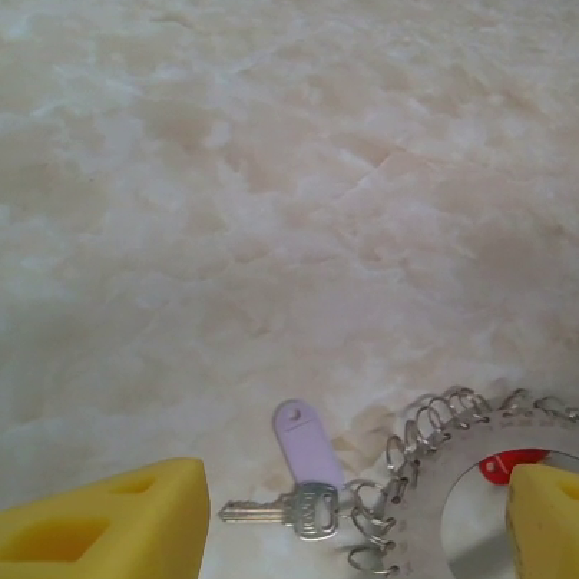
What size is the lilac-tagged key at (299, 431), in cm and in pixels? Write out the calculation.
Real size: about 4.2 cm
Edge pixels: (286, 401), (322, 482)
Size in the image = sqrt((322 - 286)^2 + (482 - 401)^2) = 89 px
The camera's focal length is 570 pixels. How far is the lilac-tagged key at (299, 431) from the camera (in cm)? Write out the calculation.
Distance = focal length * real size / size in the image = 570 * 4.2 / 89 = 26.9 cm
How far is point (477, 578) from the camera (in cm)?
26.6
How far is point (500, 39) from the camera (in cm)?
51.3
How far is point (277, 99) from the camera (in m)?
0.38
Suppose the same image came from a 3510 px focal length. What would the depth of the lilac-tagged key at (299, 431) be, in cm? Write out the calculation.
Distance = focal length * real size / size in the image = 3510 * 4.2 / 89 = 165.6 cm
